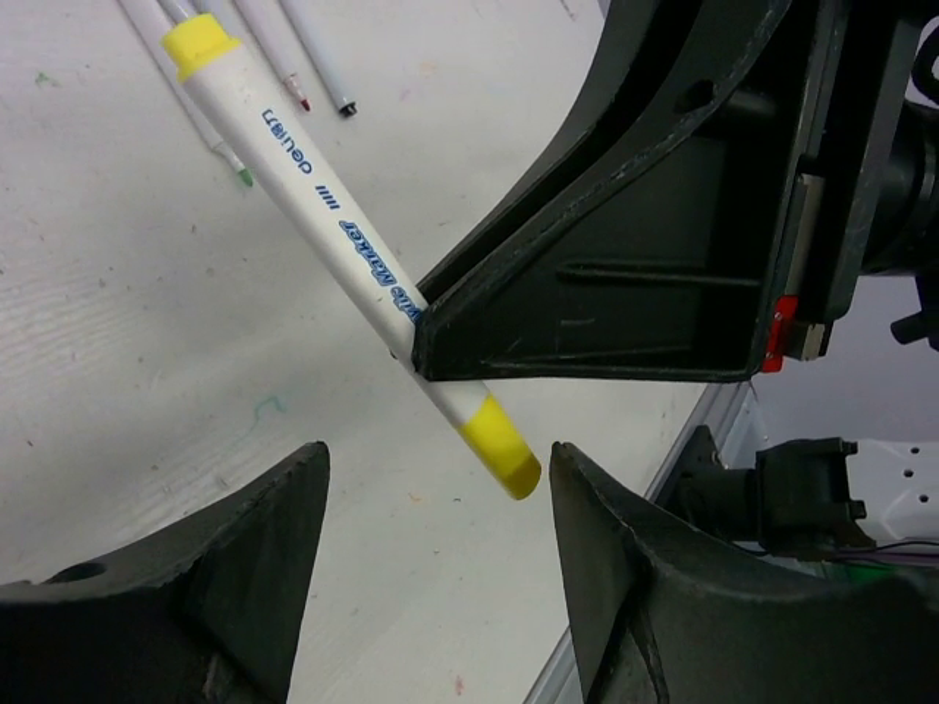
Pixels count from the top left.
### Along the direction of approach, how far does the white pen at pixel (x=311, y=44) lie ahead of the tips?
0.244 m in the pointing direction.

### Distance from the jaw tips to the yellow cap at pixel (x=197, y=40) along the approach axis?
Roughly 0.019 m.

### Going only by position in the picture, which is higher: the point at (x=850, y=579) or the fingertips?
The fingertips are higher in the picture.

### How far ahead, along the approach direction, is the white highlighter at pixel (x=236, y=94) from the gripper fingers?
The white highlighter at pixel (x=236, y=94) is 0.016 m ahead.

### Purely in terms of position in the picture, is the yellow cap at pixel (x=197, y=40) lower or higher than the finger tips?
In the picture, the yellow cap at pixel (x=197, y=40) appears higher than the finger tips.

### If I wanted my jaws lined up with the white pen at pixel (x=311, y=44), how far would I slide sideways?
I'd say 0.079 m left.

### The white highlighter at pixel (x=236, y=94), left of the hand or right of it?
From what I can see, left.

